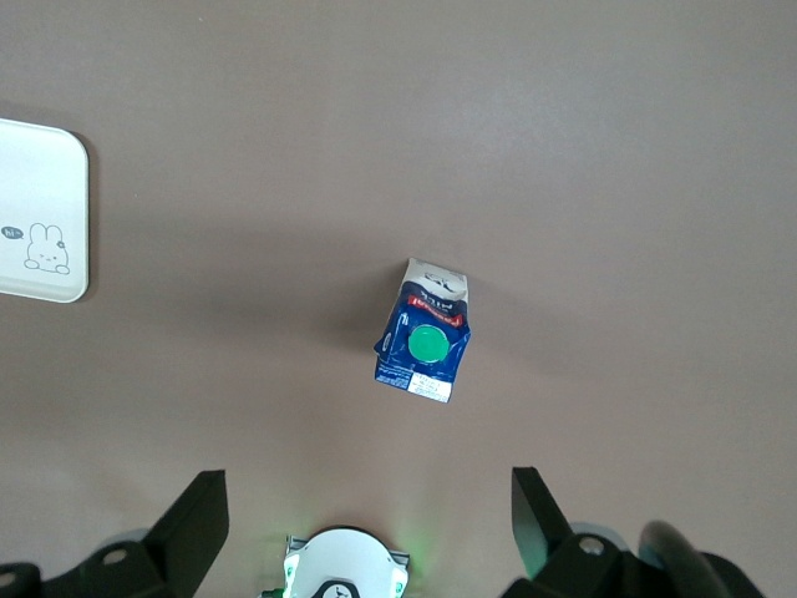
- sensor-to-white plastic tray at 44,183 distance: 60 centimeters
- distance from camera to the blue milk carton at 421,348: 42 centimeters
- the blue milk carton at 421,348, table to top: 21 centimeters
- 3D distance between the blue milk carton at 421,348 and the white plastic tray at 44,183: 53 centimeters
